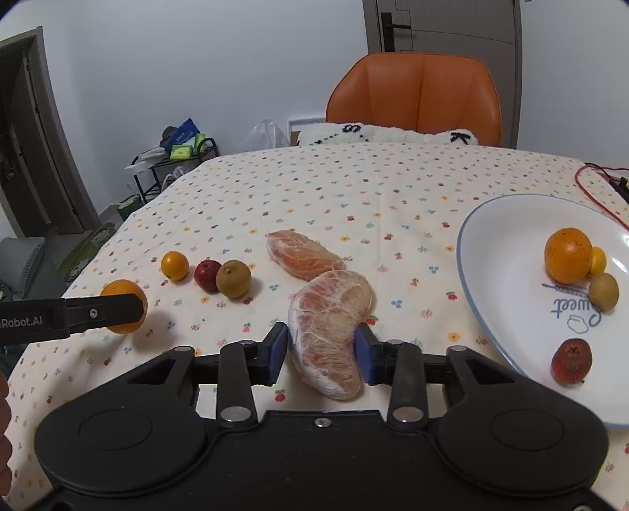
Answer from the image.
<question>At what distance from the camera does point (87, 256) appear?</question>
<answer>1.74 m</answer>
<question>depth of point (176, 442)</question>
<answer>0.04 m</answer>
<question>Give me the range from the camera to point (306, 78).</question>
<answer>1.42 m</answer>
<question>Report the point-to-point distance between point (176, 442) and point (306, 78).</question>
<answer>1.73 m</answer>
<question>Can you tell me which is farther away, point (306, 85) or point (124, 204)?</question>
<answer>point (124, 204)</answer>
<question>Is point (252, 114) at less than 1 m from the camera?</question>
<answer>no</answer>
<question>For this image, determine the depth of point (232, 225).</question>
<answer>0.29 m</answer>
